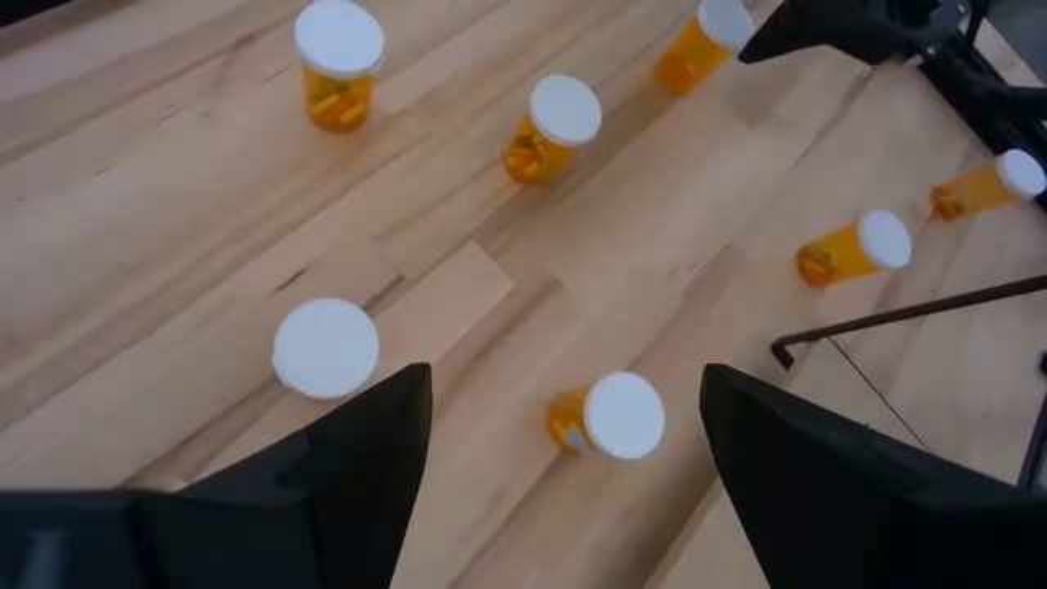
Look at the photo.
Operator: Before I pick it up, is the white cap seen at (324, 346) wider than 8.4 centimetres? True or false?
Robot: False
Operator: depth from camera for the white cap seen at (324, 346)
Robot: Approximately 237 millimetres
